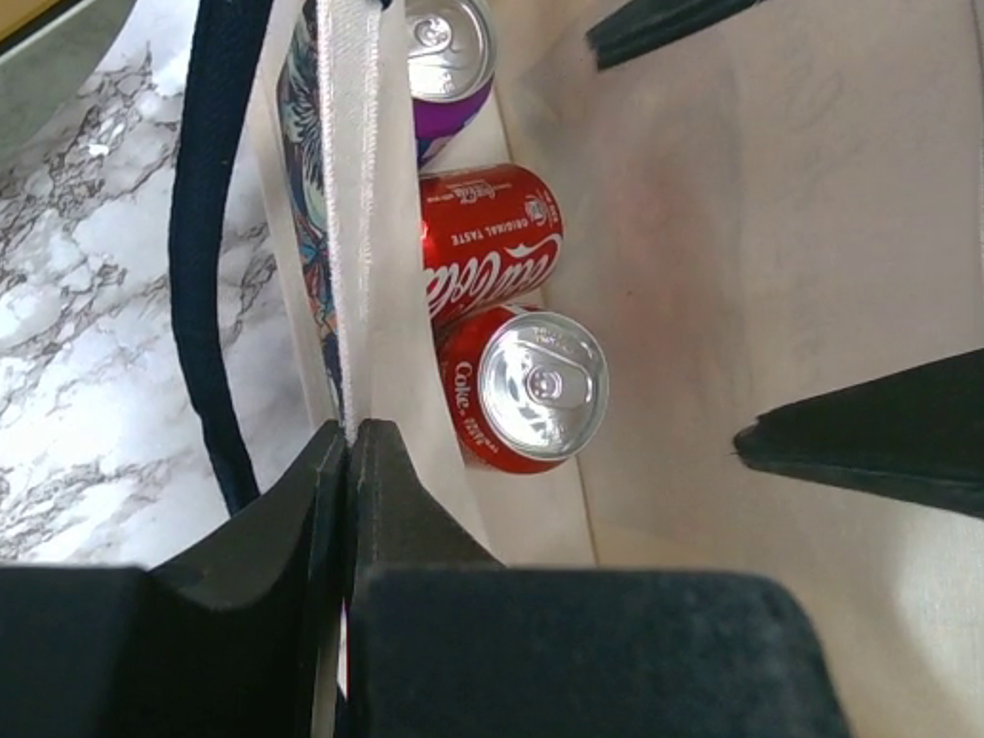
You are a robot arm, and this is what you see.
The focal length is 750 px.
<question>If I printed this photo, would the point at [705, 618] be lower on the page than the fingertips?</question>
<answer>Yes.</answer>
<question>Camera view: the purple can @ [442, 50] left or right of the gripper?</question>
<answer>Right.</answer>
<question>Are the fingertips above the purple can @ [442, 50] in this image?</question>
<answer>No.</answer>
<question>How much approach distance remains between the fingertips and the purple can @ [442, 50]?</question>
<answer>17.4 cm.</answer>
